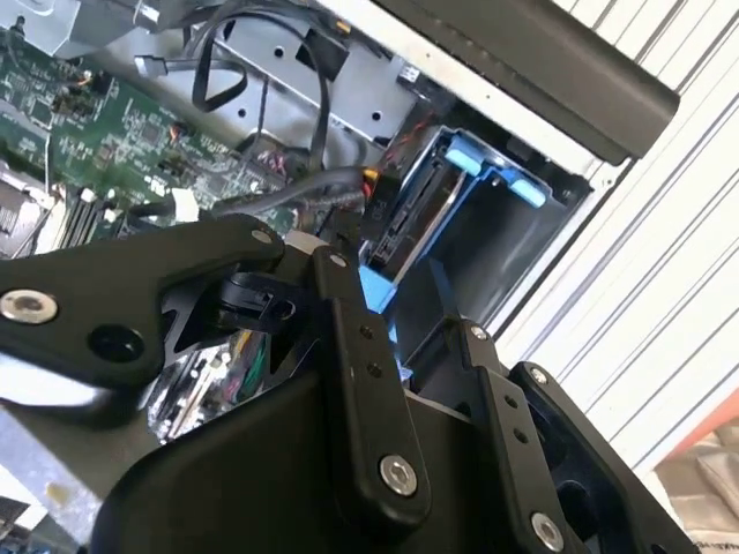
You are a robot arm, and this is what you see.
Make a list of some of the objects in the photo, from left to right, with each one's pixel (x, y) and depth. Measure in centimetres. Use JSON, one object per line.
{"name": "green circuit board", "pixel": [111, 140], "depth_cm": 33.5}
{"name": "black cable", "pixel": [204, 64], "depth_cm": 24.6}
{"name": "black cable", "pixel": [246, 148], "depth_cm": 34.0}
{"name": "black cable", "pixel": [320, 136], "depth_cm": 24.8}

